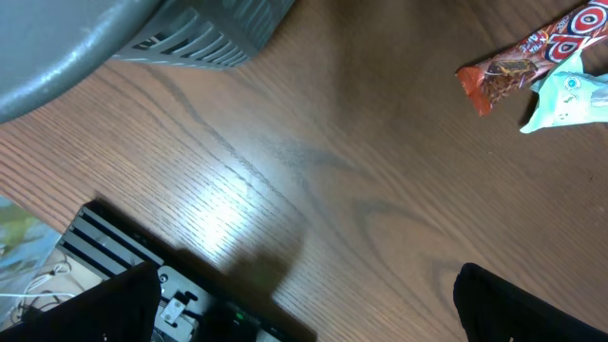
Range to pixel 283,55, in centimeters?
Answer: The camera is 31.4 cm from pixel 283,55.
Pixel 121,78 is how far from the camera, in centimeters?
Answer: About 31.9 cm.
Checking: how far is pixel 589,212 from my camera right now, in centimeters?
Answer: Maybe 33.9 cm.
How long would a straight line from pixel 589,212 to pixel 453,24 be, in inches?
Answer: About 10.1 in, straight-line.
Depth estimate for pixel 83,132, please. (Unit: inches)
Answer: Depth: 13.0 in.
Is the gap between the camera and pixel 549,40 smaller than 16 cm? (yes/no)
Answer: No.
